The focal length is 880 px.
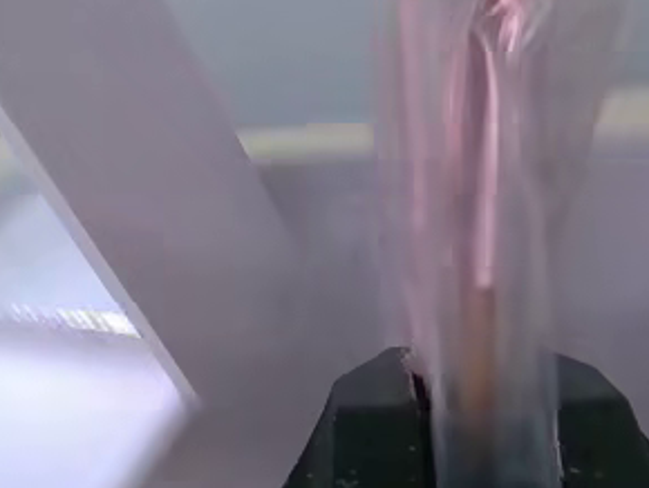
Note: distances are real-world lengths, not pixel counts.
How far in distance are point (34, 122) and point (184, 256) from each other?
1.33 inches

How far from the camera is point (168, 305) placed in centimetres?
14.7

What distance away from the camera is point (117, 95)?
139 mm

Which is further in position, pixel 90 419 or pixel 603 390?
pixel 90 419

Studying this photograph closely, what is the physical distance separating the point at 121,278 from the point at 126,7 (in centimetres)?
4.2

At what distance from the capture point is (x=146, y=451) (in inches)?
5.68

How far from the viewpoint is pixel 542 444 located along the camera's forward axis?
0.223 ft

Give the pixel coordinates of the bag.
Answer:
[480, 146]

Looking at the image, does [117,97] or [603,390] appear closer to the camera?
[603,390]

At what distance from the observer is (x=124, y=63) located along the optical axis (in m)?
0.140

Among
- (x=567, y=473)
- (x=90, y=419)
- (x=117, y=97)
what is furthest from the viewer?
(x=90, y=419)

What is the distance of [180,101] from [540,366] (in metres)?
0.095

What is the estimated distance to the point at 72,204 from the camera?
132 millimetres

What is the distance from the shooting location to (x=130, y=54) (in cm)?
14.1

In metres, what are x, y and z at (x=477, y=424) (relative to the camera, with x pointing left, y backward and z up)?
(-0.012, -0.070, -0.014)

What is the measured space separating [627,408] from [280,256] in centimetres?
10.3

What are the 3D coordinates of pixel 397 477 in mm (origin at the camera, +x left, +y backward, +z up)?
(-5, -65, -17)

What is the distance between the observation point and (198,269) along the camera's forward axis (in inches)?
5.97
